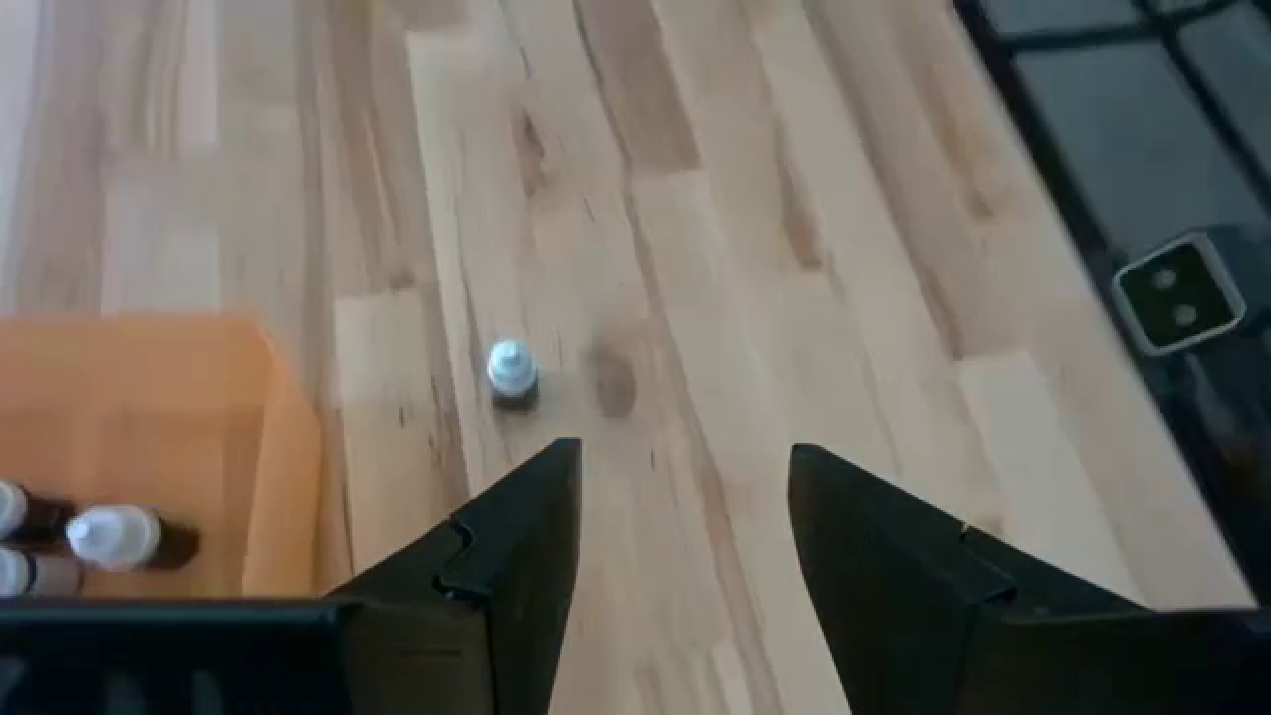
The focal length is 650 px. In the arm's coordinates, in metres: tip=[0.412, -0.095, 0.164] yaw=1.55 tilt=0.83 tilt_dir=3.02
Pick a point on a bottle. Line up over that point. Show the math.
Bottle: at (42, 574)
Where the gripper would land: (627, 595)
Offset right in the image ≈ -0.191 m
Offset up in the image ≈ 0.000 m
Image right, in the arm's axes = (cos(yaw), sin(yaw)) = (cos(1.55), sin(1.55)) = (0.021, 1.000)
Image up, in the arm's axes = (-sin(yaw), cos(yaw)) = (-1.000, 0.021)
Move = offset right × image right + offset up × image up = -0.191 × (0.021, 1.000) + 0.000 × (-1.000, 0.021) = (-0.004, -0.191) m
Goal = tip + move = (0.412, -0.095) + (-0.004, -0.191) = (0.408, -0.286) m
Length of the move = √((-0.004)² + (-0.191)²) = 0.191 m
Lined up to begin with (within 0.02 m)? 0.191 ≥ 0.02, so no
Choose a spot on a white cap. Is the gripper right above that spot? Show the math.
White cap: at (112, 533)
Where the gripper would land: (627, 595)
Offset right in the image ≈ -0.159 m
Offset up in the image ≈ 0.009 m
Image right, in the arm's axes = (cos(yaw), sin(yaw)) = (cos(1.55), sin(1.55)) = (0.021, 1.000)
Image up, in the arm's axes = (-sin(yaw), cos(yaw)) = (-1.000, 0.021)
Move = offset right × image right + offset up × image up = -0.159 × (0.021, 1.000) + 0.009 × (-1.000, 0.021) = (-0.012, -0.159) m
Goal = tip + move = (0.412, -0.095) + (-0.012, -0.159) = (0.400, -0.254) m
Length of the move = √((-0.012)² + (-0.159)²) = 0.159 m
Lined up (within 0.02 m)? 0.159 ≥ 0.02, so no
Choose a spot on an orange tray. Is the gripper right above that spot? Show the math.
Orange tray: at (155, 414)
Where the gripper would land: (627, 595)
Offset right in the image ≈ -0.180 m
Offset up in the image ≈ 0.059 m
Image right, in the arm's axes = (cos(yaw), sin(yaw)) = (cos(1.55), sin(1.55)) = (0.021, 1.000)
Image up, in the arm's axes = (-sin(yaw), cos(yaw)) = (-1.000, 0.021)
Move = offset right × image right + offset up × image up = -0.180 × (0.021, 1.000) + 0.059 × (-1.000, 0.021) = (-0.063, -0.179) m
Goal = tip + move = (0.412, -0.095) + (-0.063, -0.179) = (0.349, -0.274) m
Length of the move = √((-0.063)² + (-0.179)²) = 0.190 m
Lined up (within 0.02 m)? 0.190 ≥ 0.02, so no
